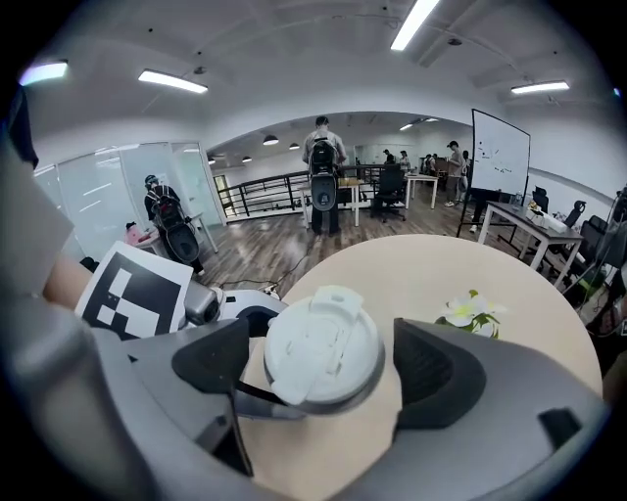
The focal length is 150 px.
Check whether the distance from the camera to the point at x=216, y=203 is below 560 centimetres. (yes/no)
Yes.
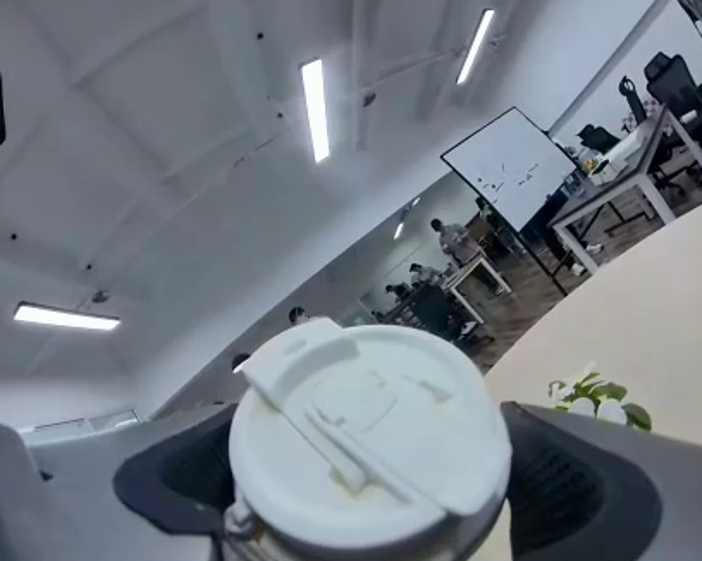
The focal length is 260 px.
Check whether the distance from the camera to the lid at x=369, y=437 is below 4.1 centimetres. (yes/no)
No.
